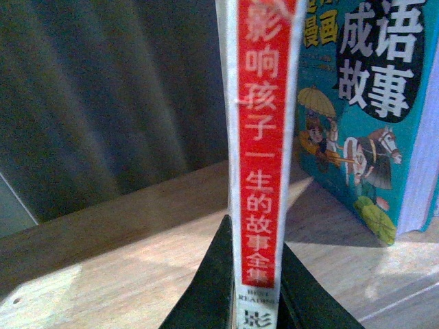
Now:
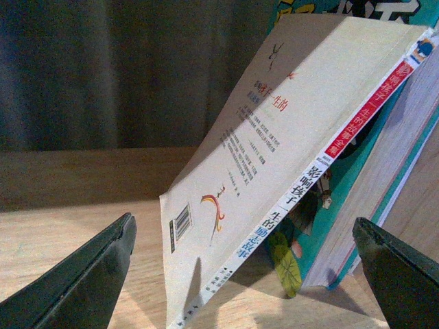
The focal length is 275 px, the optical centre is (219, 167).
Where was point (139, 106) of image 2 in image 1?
[198, 130]
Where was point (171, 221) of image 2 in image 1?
hidden
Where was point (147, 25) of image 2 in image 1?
[187, 62]
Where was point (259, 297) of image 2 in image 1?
[362, 251]
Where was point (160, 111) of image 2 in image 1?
[216, 128]
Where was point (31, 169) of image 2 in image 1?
[140, 205]
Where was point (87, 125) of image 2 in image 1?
[161, 159]
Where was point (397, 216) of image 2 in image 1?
out of view
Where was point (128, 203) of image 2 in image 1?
[225, 209]
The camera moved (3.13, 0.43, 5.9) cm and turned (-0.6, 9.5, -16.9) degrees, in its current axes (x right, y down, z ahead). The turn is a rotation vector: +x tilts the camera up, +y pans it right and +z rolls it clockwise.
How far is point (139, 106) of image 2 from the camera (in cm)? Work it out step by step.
In image 1: (198, 130)
Lens distortion: small
Without the rotation = (198, 130) rotated by (0.6, -9.5, 16.9) degrees = (164, 115)
Shift in x = 164 − 139 = 25 px
Pixels from centre = 164 − 219 = -55 px
Depth = (focal length × move right − pixels from centre × move ahead) ÷ shift = (275 × 3.13 − (-55) × 5.9) ÷ 25 = (860.75 − (-324.5)) ÷ 25 = 1185.25 ÷ 25 = 47.4 cm
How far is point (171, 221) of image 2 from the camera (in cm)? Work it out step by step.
In image 1: hidden, so can't triangulate
Depth by eye ≈ 24.4 cm
